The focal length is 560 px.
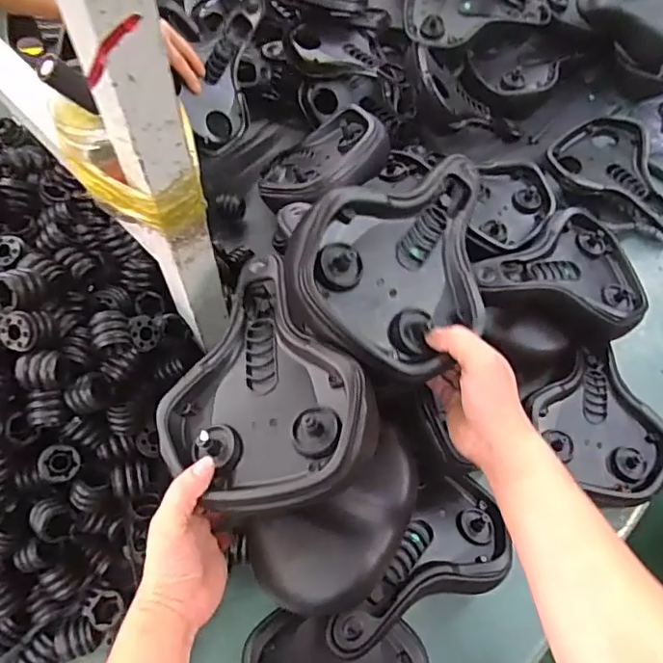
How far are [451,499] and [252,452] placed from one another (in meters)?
0.30

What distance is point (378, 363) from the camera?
47.7 cm

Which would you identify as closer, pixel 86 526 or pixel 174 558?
pixel 174 558

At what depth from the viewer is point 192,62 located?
0.79 meters

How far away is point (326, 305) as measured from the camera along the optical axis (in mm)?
470

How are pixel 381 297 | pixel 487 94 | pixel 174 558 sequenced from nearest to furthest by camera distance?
pixel 174 558
pixel 381 297
pixel 487 94

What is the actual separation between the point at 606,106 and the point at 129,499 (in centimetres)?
102.7

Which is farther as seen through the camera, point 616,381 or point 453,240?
point 616,381

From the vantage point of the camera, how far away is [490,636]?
65.2 centimetres

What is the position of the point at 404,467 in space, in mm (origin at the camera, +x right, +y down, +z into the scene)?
(67, 125, 510)

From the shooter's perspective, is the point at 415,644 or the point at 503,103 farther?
the point at 503,103

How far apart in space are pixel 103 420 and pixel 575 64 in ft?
3.25

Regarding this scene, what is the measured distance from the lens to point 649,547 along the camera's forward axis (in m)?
1.52

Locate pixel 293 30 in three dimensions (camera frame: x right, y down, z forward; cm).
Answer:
(-6.4, -51.0, 94.4)

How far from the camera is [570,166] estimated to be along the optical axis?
0.95 m

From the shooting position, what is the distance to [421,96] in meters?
0.87

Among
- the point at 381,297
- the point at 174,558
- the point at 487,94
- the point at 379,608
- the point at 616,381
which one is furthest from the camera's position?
the point at 487,94

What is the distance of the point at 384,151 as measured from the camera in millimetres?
735

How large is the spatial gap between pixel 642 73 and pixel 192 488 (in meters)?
1.08

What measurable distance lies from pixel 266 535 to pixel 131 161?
342 mm

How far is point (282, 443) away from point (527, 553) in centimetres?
21.2

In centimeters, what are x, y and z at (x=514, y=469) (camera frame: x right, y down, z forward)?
(14.8, 11.2, 45.3)

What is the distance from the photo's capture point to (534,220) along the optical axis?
0.87 metres
